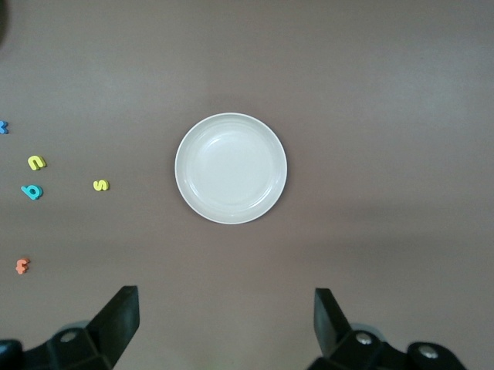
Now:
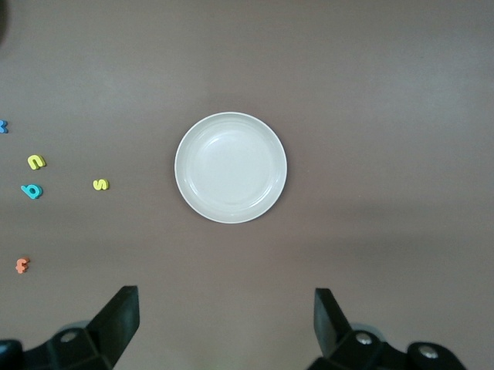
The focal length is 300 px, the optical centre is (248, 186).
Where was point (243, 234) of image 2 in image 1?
[243, 235]
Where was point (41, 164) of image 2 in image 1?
[41, 165]
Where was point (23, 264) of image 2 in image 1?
[23, 265]
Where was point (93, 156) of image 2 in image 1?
[93, 156]
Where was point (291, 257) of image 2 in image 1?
[291, 258]
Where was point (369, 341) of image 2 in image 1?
on the gripper
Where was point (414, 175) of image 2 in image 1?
[413, 175]
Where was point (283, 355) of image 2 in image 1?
[283, 356]
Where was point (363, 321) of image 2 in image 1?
[363, 321]
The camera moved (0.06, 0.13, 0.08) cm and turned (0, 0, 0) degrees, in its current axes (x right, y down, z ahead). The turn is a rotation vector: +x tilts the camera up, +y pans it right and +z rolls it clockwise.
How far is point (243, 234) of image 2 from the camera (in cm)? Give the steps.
Same point in image 1: (243, 235)
Lens distortion: small
With the camera's turn undone = (243, 235) rotated by (0, 0, 0) degrees = (243, 235)
Shift in y = 235 - 234 = 1 px, too small to triangulate
Depth by eye ≈ 57.2 cm
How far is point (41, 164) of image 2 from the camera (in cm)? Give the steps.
Same point in image 1: (41, 165)
Lens distortion: small
With the camera's turn undone = (41, 165) rotated by (0, 0, 0) degrees = (41, 165)
Shift in y = 165 - 164 = 1 px, too small to triangulate
Depth by eye ≈ 54.3 cm
